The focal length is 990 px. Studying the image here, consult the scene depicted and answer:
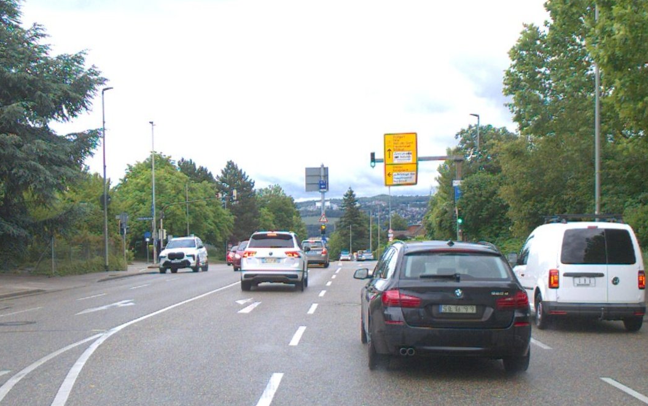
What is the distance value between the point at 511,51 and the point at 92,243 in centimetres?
2346

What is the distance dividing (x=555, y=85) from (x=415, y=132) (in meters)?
24.0

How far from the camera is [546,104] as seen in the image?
31.5 meters

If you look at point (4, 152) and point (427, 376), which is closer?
point (427, 376)

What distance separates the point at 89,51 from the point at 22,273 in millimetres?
10734

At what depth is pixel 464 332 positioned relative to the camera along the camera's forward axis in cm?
1029

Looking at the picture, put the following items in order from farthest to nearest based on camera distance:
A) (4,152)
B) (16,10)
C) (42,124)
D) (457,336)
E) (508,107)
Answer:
(42,124) > (16,10) > (4,152) > (508,107) > (457,336)

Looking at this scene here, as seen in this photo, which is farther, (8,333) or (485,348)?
(8,333)

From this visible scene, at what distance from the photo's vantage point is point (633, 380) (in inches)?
435

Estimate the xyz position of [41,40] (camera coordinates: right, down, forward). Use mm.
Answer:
(-12390, -6794, 43062)

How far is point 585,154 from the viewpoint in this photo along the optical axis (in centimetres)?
2910

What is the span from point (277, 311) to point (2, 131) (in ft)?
80.0

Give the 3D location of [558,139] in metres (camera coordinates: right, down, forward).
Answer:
(8.06, -2.06, 34.76)

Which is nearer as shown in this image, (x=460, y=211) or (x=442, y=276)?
(x=442, y=276)

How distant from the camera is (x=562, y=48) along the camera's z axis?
99.8 ft

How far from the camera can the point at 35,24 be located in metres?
42.1

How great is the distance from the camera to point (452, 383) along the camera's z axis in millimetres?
10605

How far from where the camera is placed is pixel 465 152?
204 ft

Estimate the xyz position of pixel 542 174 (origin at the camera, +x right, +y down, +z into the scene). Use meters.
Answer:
(7.57, -0.94, 34.91)

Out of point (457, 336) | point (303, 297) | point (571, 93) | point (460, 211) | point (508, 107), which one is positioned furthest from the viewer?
point (460, 211)

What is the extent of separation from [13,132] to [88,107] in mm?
3767

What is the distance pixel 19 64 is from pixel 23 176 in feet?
14.0

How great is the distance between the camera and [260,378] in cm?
1075
